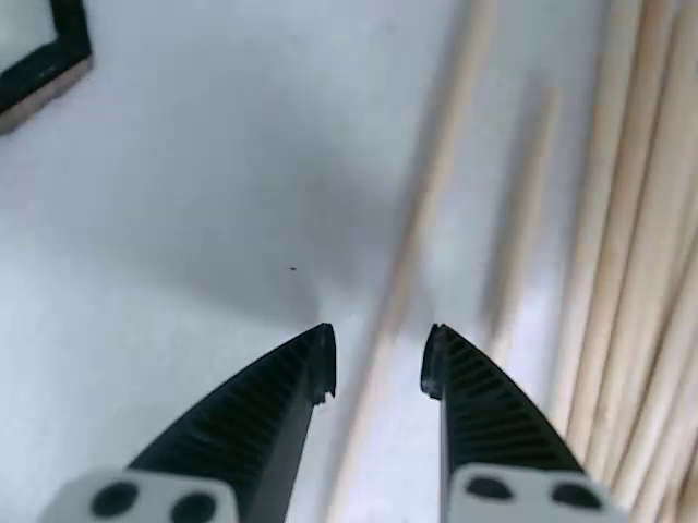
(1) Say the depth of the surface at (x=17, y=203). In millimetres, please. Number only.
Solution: 129
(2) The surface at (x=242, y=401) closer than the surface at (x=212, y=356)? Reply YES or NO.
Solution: YES
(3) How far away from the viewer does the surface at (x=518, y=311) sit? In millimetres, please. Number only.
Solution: 147
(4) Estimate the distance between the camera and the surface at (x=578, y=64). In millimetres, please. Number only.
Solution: 123
